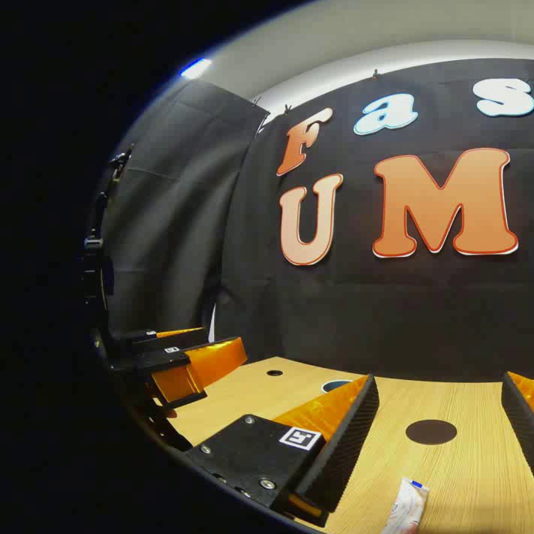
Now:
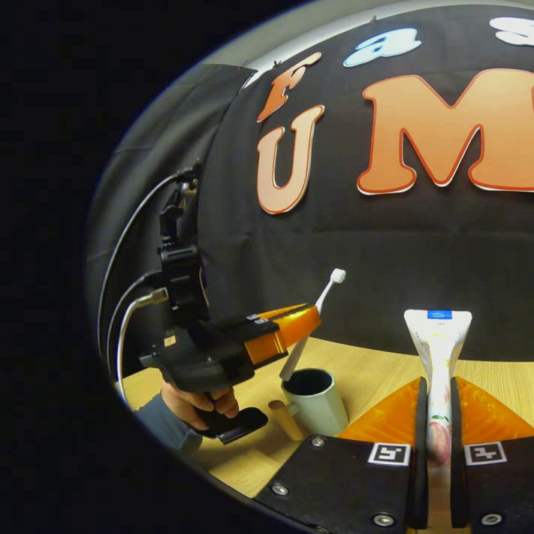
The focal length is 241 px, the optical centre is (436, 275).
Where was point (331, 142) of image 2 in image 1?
[349, 209]
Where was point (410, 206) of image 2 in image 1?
[411, 266]
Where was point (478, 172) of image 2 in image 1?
[459, 241]
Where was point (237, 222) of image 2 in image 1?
[260, 267]
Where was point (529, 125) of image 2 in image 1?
[496, 200]
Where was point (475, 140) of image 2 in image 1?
[458, 217]
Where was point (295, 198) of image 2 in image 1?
[319, 255]
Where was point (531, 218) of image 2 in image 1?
[498, 272]
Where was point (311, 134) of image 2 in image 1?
[332, 200]
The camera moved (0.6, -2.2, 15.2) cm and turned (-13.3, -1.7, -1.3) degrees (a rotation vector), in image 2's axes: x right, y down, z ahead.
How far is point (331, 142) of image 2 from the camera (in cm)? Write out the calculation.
Match in image 1: (349, 209)
Lens distortion: too large to triangulate
Depth ≈ 39.3 cm
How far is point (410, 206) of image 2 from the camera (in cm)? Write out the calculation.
Match in image 1: (411, 266)
Lens distortion: too large to triangulate
Depth ≈ 39.3 cm
